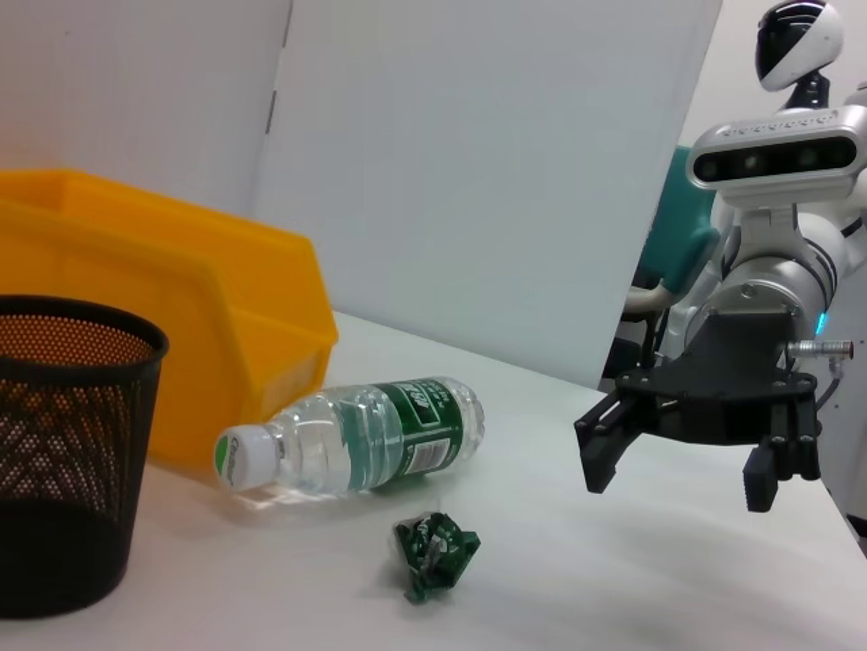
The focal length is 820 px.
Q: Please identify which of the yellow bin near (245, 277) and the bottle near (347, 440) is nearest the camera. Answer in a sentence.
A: The bottle is closer to the camera.
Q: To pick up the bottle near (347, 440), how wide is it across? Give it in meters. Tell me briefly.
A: 0.058 metres, roughly.
